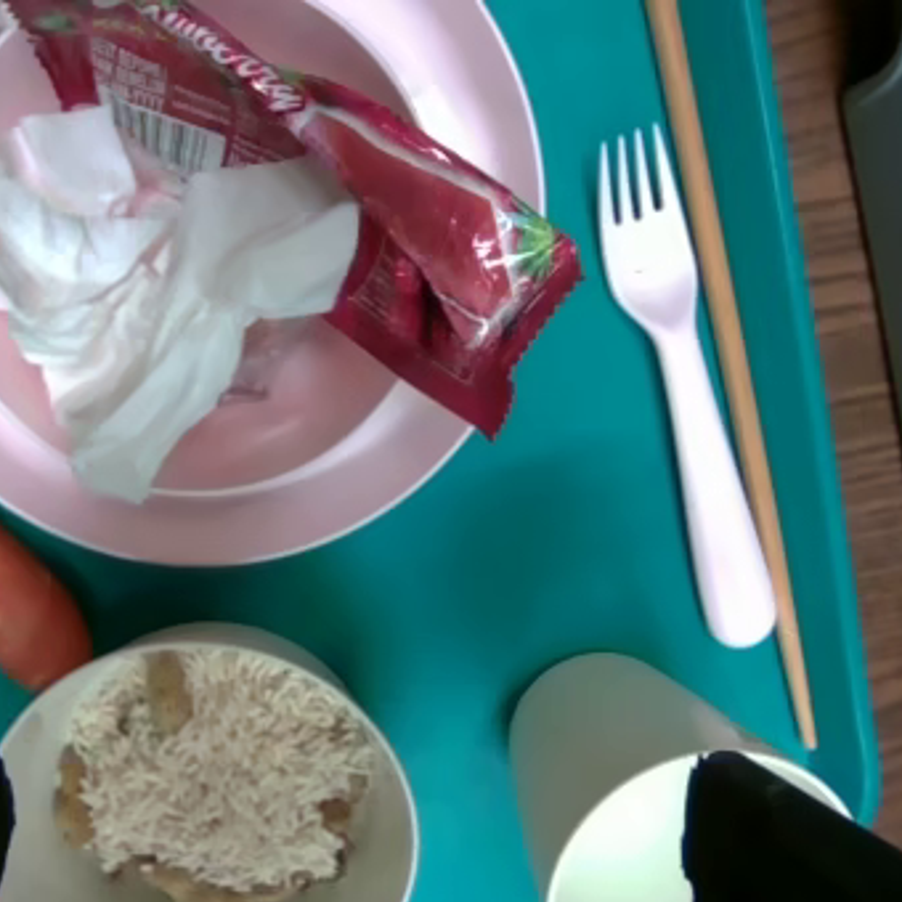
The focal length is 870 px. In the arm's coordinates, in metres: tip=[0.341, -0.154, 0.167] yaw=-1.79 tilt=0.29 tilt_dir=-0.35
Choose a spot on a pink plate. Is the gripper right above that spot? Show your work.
Pink plate: pixel (303, 462)
Where the gripper would land: (325, 508)
Error right in the image ≈ -0.006 m
Error up in the image ≈ 0.017 m
Image right, in the arm's axes = (cos(yaw), sin(yaw)) = (cos(-1.79), sin(-1.79)) = (-0.217, -0.976)
Image up, in the arm's axes = (-sin(yaw), cos(yaw)) = (0.976, -0.217)
Move = error right × image right + error up × image up = -0.006 × (-0.217, -0.976) + 0.017 × (0.976, -0.217) = (0.018, 0.002) m
Goal = tip + move = (0.341, -0.154) + (0.018, 0.002) = (0.359, -0.152) m
Distance to move = √(0.018² + 0.002²) = 0.018 m
Lined up (within 0.02 m)? 0.018 < 0.02, so yes
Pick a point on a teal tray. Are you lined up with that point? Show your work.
Teal tray: pixel (521, 571)
Where the gripper would land: (325, 508)
Error right in the image ≈ 0.062 m
Error up in the image ≈ -0.024 m
Image right, in the arm's axes = (cos(yaw), sin(yaw)) = (cos(-1.79), sin(-1.79)) = (-0.217, -0.976)
Image up, in the arm's axes = (-sin(yaw), cos(yaw)) = (0.976, -0.217)
Move = error right × image right + error up × image up = 0.062 × (-0.217, -0.976) + (-0.024) × (0.976, -0.217) = (-0.037, -0.055) m
Goal = tip + move = (0.341, -0.154) + (-0.037, -0.055) = (0.304, -0.209) m
Distance to move = √((-0.037)² + (-0.055)²) = 0.066 m
Lined up (within 0.02 m)? 0.066 ≥ 0.02, so no
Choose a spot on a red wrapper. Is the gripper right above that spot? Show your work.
Red wrapper: pixel (462, 277)
Where the gripper would land: (325, 508)
Error right in the image ≈ 0.028 m
Error up in the image ≈ 0.060 m
Image right, in the arm's axes = (cos(yaw), sin(yaw)) = (cos(-1.79), sin(-1.79)) = (-0.217, -0.976)
Image up, in the arm's axes = (-sin(yaw), cos(yaw)) = (0.976, -0.217)
Move = error right × image right + error up × image up = 0.028 × (-0.217, -0.976) + 0.060 × (0.976, -0.217) = (0.052, -0.040) m
Goal = tip + move = (0.341, -0.154) + (0.052, -0.040) = (0.393, -0.194) m
Distance to move = √(0.052² + (-0.040)²) = 0.066 m
Lined up (within 0.02 m)? 0.066 ≥ 0.02, so no
